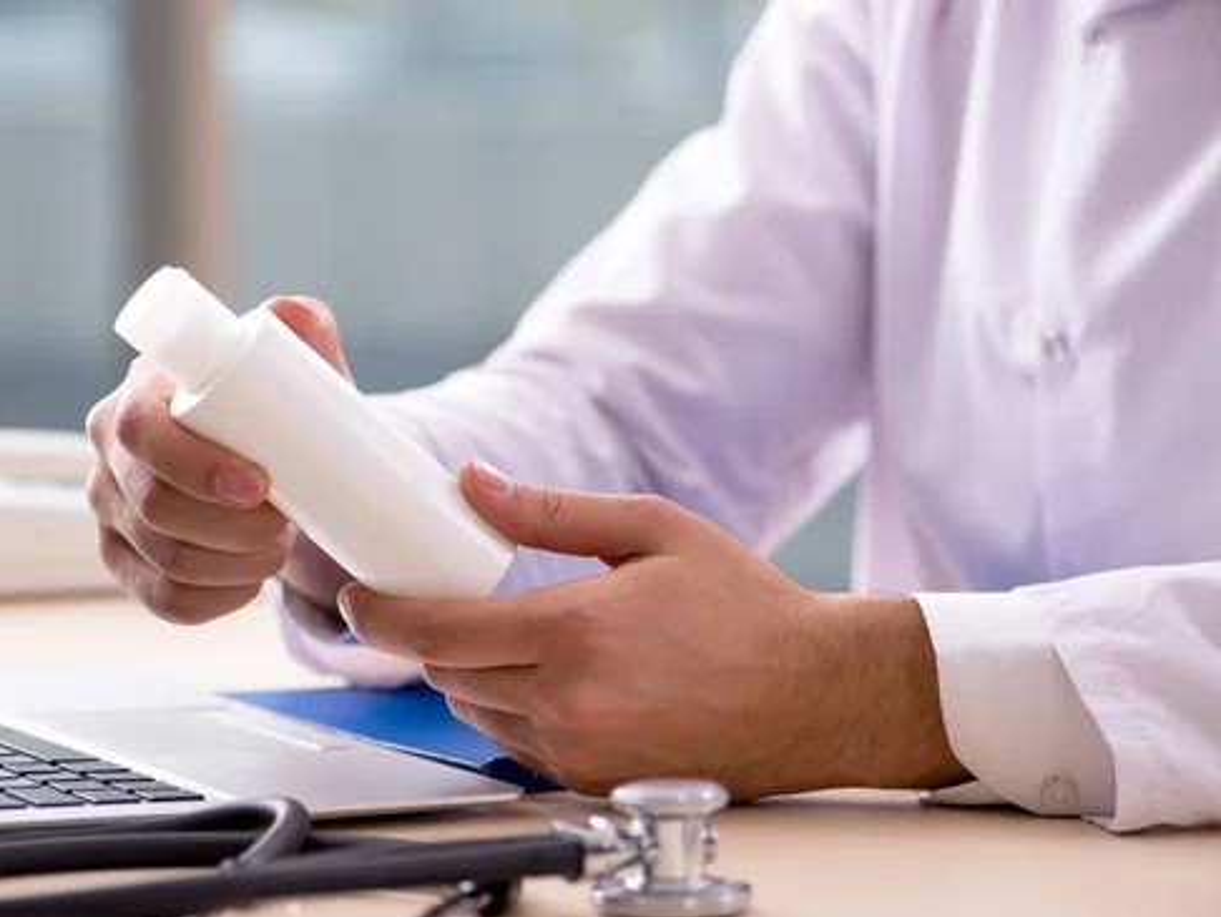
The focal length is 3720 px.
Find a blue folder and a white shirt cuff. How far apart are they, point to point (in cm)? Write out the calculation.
Blue folder: pixel (400, 727), depth ≈ 142.8 cm
White shirt cuff: pixel (1016, 709), depth ≈ 128.8 cm
Gap in the image plane ≈ 21.6 cm
Depth gap = 142.8 - 128.8 = 14.0 cm
Straight-line distance = √(gap in the image plane² + depth gap²) = √(21.6² + 14.0²) = 25.7 cm
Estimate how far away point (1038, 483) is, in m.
1.611
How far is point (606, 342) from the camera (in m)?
1.778
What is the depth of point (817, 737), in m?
1.285
